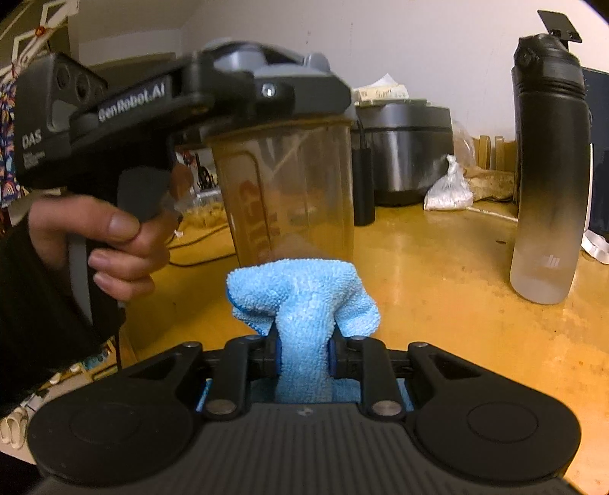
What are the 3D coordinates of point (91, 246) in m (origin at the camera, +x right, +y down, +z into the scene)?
(-0.135, -0.006, 0.144)

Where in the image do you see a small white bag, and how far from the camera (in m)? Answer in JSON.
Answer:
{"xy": [449, 190], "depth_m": 0.505}

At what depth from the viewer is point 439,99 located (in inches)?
31.19

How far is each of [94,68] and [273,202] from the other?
9.875ft

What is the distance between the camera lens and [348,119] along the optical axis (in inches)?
5.39

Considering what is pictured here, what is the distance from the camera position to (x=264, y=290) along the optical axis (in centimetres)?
11.1

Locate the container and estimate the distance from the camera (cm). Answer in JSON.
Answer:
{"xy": [289, 190], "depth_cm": 15.0}

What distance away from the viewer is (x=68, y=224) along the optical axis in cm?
12.4

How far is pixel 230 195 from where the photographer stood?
0.16m

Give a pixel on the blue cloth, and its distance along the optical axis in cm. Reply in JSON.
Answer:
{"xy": [301, 301], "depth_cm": 10.6}

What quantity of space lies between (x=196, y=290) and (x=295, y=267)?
246mm

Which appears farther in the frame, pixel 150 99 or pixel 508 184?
pixel 508 184

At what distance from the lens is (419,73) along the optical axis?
0.80 m

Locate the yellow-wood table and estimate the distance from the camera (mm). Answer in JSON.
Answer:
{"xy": [438, 305], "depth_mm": 237}

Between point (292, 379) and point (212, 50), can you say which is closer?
point (292, 379)

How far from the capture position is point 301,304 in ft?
0.35

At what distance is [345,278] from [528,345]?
17.7 centimetres

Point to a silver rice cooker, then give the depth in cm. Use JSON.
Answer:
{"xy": [407, 149], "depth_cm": 48.4}

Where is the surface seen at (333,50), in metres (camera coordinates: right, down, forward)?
(0.140, -0.919, 1.018)

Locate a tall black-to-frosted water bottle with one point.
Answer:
[548,171]

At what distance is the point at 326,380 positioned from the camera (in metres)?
0.09

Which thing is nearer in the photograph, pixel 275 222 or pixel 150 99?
pixel 150 99

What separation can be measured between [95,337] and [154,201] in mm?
109
